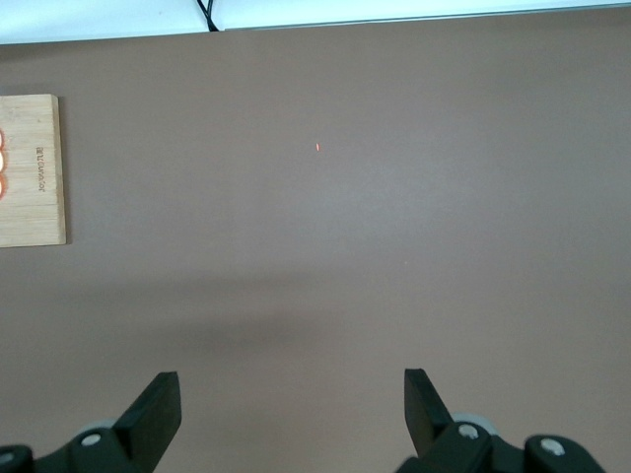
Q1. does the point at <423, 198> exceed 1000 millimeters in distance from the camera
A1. no

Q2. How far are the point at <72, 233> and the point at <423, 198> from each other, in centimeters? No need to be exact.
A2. 57

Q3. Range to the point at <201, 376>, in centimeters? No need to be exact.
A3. 62

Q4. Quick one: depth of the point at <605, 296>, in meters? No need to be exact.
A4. 0.60

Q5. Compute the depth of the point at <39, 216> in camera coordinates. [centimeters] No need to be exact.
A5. 60

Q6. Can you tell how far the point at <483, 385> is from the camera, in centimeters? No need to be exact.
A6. 61

